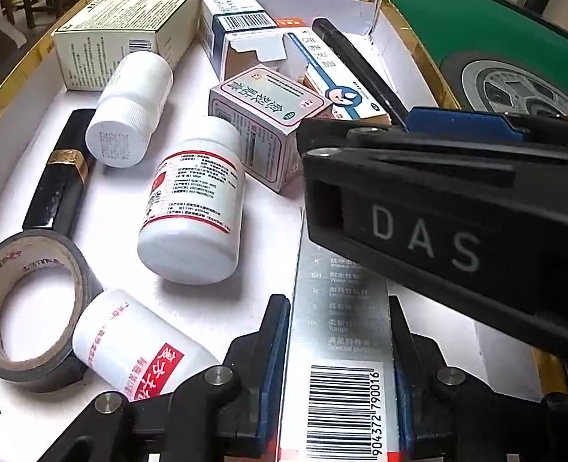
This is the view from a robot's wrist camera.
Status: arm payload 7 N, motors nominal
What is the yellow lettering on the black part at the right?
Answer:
The lettering is grey, not yellow, and it reads DAS.
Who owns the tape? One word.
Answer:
Unknown
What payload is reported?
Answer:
The reported arm payload is 7 N.
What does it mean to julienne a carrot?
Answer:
Cut it into thin matchsticks
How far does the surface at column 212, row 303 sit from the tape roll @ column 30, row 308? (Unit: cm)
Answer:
7.8
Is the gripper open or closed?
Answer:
Closed on an object
